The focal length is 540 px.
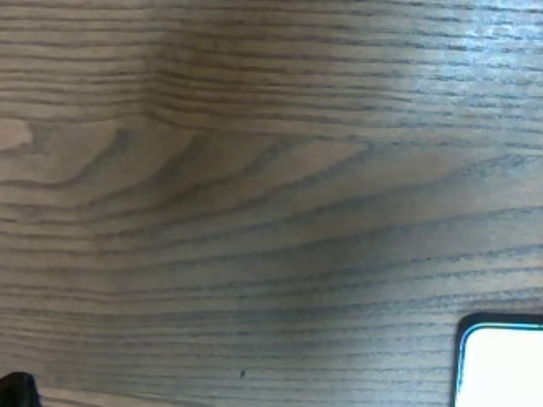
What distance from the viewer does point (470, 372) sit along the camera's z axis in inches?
8.30

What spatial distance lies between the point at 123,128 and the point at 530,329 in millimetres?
176

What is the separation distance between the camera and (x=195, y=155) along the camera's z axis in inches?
8.28

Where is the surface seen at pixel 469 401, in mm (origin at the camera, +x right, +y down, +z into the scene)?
(81, 81, 215)

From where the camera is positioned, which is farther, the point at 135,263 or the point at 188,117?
the point at 135,263

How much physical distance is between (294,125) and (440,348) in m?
0.107

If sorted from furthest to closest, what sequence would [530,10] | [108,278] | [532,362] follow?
1. [108,278]
2. [532,362]
3. [530,10]

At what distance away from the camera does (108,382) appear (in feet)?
0.812

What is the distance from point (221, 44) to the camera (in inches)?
7.75

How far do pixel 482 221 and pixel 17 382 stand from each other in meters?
0.163

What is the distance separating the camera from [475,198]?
196 millimetres

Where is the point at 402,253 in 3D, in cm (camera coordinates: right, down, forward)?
(5.1, 1.9, 20.6)

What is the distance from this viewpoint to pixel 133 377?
0.244 meters

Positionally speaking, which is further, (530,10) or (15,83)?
(15,83)

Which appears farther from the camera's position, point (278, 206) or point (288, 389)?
point (288, 389)

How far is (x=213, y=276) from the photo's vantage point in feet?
0.733

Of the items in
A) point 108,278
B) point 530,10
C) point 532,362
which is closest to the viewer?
point 530,10

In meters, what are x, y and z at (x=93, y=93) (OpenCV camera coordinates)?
(-0.067, -0.042, 0.211)

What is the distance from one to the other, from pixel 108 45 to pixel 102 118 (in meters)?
0.028

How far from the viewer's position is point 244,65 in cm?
19.7

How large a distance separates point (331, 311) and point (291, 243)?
0.033 meters

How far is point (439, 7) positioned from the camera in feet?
0.592

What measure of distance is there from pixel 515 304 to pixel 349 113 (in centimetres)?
9.9
